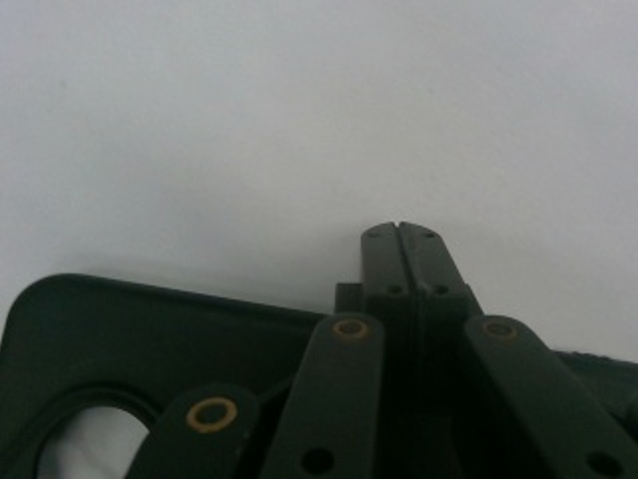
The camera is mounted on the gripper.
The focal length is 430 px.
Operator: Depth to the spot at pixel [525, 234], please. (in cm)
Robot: It's 11.0cm away.
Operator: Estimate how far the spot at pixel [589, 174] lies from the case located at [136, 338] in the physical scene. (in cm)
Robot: roughly 11.8cm
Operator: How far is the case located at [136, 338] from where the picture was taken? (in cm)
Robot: I'd estimate 9.7cm.
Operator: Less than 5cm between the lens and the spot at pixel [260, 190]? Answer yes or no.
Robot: no
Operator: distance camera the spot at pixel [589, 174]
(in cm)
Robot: I'd say 10.9cm.
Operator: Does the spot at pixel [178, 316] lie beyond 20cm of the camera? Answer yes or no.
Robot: no
